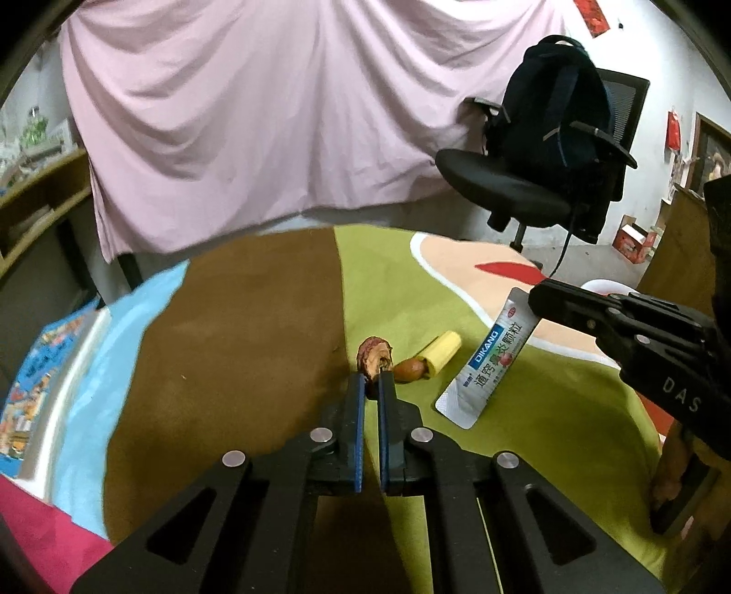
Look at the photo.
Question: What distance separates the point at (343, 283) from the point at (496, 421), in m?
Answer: approximately 0.133 m

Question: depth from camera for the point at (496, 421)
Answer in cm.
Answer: approximately 12.5 cm

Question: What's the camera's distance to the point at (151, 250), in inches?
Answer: approximately 28.8 in

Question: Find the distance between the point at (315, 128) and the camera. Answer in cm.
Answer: approximately 73.1 cm

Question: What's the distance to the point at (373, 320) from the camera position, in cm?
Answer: approximately 17.4 cm

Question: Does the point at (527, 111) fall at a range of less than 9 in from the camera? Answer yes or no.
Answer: no

